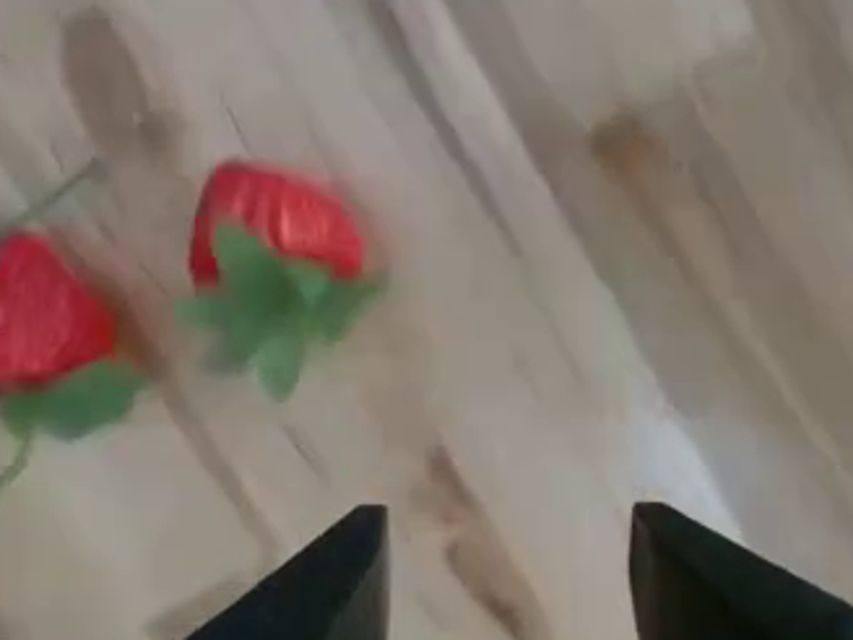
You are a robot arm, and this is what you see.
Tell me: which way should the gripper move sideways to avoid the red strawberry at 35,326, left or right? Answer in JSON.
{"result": "right"}

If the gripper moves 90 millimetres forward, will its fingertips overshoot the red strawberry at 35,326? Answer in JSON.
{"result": true}

